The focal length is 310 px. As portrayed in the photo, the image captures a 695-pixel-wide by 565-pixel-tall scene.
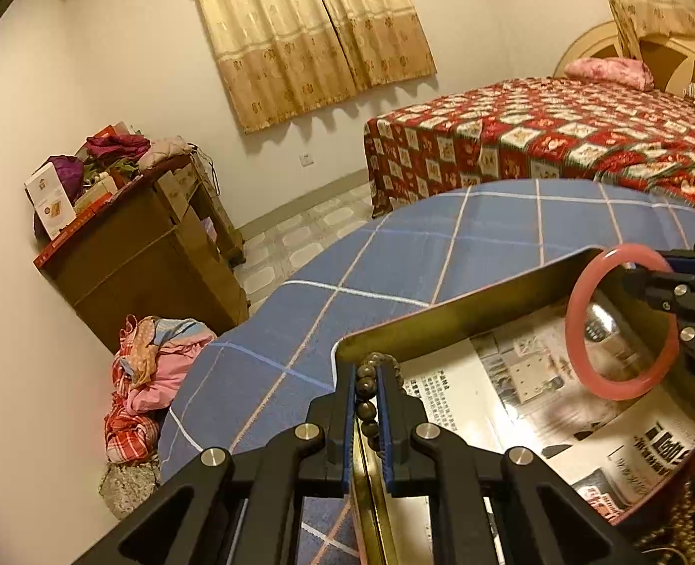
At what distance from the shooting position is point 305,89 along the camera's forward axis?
176.4cm

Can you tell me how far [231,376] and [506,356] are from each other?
0.717 feet

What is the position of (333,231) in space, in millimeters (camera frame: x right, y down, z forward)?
(-86, -303, 1818)

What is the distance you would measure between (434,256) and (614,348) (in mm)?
185

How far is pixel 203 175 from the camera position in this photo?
1710 millimetres

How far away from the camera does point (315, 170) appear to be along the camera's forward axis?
2.169 metres

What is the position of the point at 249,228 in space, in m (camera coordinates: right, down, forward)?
(-0.739, -0.406, 2.185)

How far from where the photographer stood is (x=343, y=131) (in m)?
2.072

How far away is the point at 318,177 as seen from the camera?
2.200 m

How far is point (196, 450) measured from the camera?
188mm

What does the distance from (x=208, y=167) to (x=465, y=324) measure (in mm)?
2121

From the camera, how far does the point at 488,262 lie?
0.848 feet

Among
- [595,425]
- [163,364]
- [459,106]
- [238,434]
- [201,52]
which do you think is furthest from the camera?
[201,52]

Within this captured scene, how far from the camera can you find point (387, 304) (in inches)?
10.14

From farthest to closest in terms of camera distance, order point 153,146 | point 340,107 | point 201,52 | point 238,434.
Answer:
point 340,107 → point 201,52 → point 153,146 → point 238,434

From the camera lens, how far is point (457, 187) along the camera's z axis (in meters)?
0.863

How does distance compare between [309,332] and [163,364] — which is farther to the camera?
[163,364]

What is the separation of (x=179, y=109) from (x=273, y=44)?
0.764m

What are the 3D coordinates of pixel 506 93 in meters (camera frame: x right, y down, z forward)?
(0.710, -0.875, 1.059)

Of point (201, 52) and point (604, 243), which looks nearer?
point (604, 243)

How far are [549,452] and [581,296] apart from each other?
0.287 ft

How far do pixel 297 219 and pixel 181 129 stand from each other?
1.103m

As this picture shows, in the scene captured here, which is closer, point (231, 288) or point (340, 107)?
point (231, 288)
